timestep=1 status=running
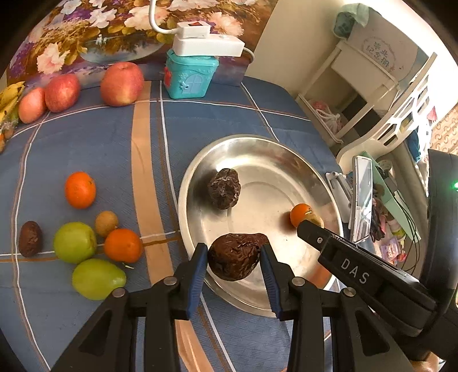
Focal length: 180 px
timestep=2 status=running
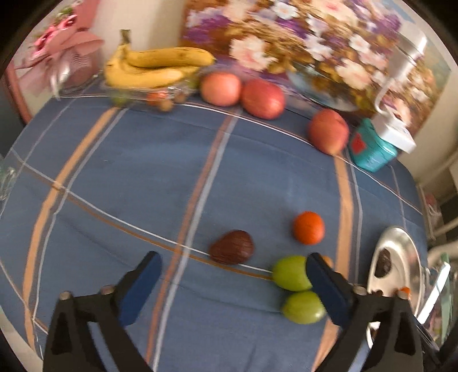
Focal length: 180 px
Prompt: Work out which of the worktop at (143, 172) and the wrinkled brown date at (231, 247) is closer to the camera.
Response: wrinkled brown date

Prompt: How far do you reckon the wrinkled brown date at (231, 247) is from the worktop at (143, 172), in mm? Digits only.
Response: 145

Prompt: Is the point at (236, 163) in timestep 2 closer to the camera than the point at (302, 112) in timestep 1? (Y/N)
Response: Y.

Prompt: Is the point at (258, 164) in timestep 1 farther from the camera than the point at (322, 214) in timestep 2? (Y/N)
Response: Y.

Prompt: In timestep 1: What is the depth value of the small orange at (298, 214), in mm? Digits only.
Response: 216

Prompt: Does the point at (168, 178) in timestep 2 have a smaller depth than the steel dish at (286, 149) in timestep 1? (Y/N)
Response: Y.

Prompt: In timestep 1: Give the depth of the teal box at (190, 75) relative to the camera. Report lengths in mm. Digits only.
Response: 226

